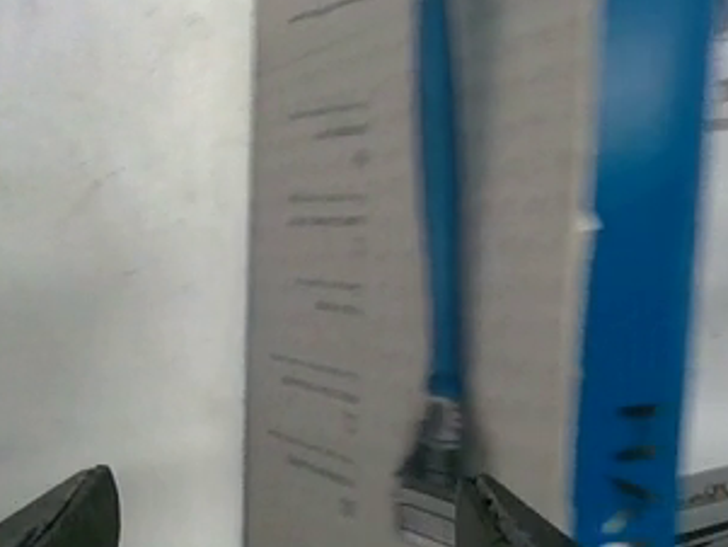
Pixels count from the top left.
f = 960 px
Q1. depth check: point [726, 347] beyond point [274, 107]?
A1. Yep

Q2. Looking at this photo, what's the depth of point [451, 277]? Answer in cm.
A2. Approx. 19.1 cm

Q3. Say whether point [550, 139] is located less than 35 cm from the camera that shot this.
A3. Yep

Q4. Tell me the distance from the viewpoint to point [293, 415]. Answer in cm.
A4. Approx. 23.8 cm

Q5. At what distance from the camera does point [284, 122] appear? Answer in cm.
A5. Approx. 24.3 cm

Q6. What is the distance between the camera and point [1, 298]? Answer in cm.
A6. Approx. 21.6 cm

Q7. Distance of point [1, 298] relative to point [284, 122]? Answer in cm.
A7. Approx. 8.1 cm

